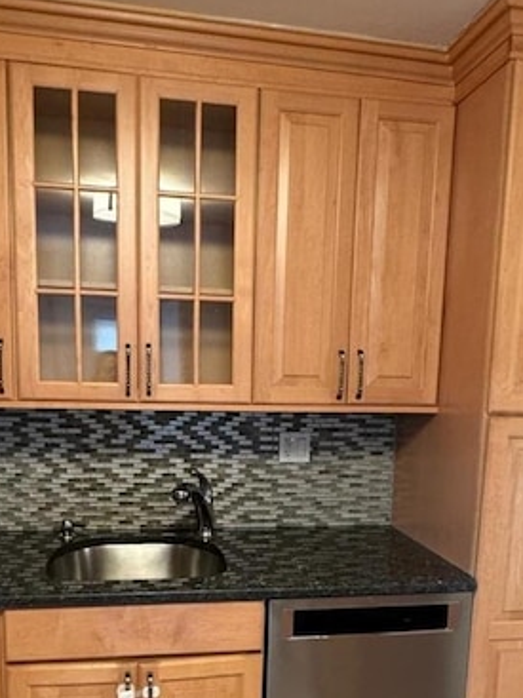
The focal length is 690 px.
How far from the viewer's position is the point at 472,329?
206 cm

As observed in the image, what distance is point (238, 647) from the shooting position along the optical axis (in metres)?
1.79

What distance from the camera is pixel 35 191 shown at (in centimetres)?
201

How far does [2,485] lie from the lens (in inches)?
86.5

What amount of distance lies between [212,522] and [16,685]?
0.78m

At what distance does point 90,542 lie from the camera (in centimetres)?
217

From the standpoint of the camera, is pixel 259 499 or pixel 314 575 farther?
pixel 259 499

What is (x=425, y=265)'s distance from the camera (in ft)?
7.31

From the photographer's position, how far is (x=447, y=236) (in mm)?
2247

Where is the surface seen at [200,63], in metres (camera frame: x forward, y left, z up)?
(2.11, 0.17, 0.77)

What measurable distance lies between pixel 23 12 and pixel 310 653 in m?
1.87

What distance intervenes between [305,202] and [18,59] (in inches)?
34.0

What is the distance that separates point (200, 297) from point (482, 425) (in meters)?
0.90

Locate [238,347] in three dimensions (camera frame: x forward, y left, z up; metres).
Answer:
(2.10, 0.07, -0.01)

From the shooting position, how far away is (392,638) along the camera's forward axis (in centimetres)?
186

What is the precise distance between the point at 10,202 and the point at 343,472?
1.38 meters

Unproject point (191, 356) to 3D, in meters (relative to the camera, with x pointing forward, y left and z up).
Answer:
(2.13, 0.22, -0.04)

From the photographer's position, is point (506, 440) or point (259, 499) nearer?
point (506, 440)

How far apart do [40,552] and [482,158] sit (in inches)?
67.8

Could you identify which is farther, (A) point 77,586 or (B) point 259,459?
(B) point 259,459

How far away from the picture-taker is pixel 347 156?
219 cm
